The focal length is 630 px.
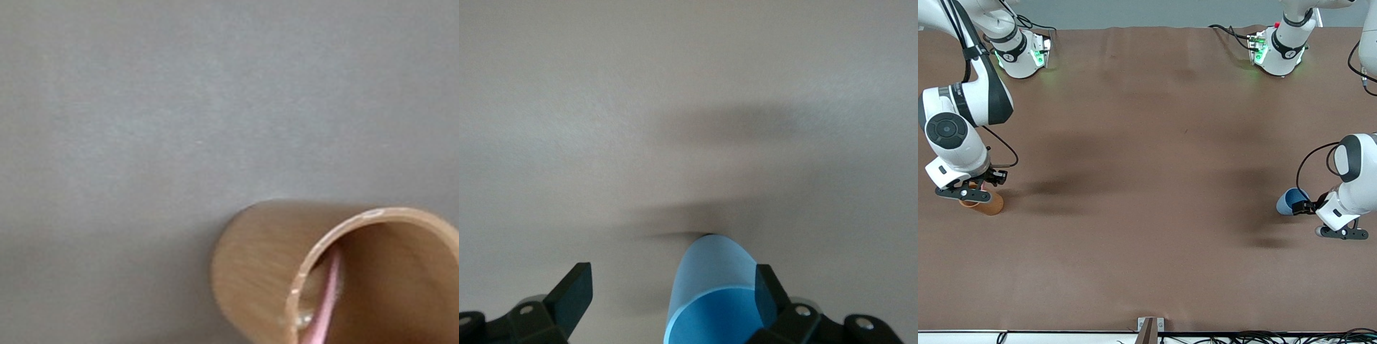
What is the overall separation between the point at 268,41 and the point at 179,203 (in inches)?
3.68

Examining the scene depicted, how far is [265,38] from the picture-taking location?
32.7 cm

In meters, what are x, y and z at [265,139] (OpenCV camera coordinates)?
(0.019, -0.016, 0.327)

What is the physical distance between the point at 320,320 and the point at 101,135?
0.143 meters

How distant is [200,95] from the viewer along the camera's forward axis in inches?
12.58

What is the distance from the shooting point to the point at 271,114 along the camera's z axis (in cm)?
32.8

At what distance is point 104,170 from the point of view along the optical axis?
30.9 cm

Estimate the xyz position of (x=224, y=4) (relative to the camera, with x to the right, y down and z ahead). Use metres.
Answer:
(-0.002, -0.082, 0.322)

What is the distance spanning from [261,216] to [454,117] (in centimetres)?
13.8

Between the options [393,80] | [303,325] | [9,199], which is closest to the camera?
[303,325]

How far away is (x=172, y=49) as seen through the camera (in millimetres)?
317

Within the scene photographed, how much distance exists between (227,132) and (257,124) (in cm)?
1.6

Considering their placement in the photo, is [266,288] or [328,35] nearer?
[266,288]

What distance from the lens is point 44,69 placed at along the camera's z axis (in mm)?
303

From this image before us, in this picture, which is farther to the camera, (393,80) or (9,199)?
(393,80)

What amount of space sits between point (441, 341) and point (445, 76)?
0.166m

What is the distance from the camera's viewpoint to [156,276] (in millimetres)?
314

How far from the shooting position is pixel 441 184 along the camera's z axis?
351mm

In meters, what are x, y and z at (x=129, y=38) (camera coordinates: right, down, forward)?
(-0.047, -0.062, 0.312)

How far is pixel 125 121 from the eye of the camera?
1.021 ft

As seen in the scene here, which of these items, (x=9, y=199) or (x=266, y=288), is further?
(x=9, y=199)

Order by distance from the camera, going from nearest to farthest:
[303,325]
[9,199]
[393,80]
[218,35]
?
[303,325], [9,199], [218,35], [393,80]

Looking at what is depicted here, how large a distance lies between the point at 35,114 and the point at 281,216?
124mm
